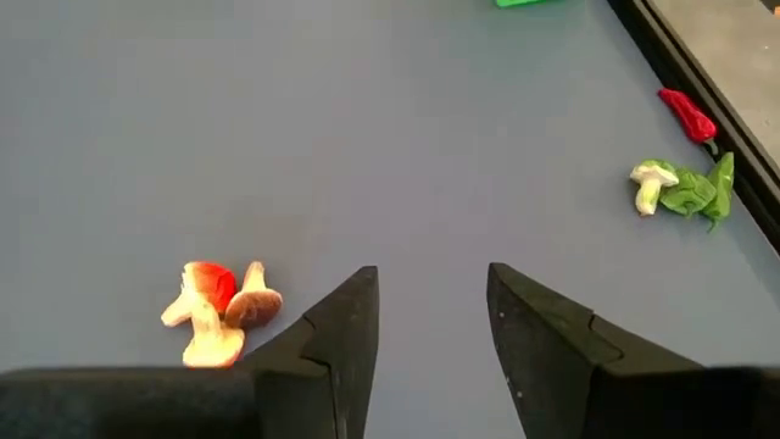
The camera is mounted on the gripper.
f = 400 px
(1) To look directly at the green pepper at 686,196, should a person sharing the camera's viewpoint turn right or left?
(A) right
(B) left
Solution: A
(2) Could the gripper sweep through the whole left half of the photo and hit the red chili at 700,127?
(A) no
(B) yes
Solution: A
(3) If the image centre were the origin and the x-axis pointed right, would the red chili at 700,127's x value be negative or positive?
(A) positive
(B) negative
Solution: A
